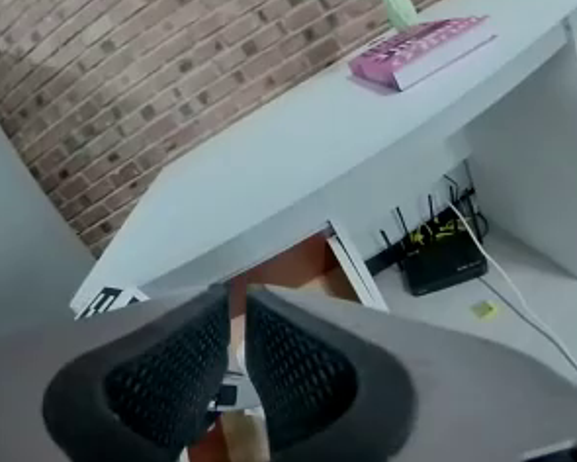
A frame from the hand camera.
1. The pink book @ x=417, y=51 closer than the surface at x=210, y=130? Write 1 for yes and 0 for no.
1
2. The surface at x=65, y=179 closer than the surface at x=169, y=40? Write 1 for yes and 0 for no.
0
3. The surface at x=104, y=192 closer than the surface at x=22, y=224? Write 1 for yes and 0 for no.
0
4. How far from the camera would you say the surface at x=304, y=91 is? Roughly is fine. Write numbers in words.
seven hundred forty-two millimetres
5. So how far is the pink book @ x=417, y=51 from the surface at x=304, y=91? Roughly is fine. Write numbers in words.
four hundred forty millimetres
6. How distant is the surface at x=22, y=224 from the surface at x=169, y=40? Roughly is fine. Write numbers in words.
seven hundred sixteen millimetres
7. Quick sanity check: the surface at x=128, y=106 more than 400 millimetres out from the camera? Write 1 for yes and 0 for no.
1
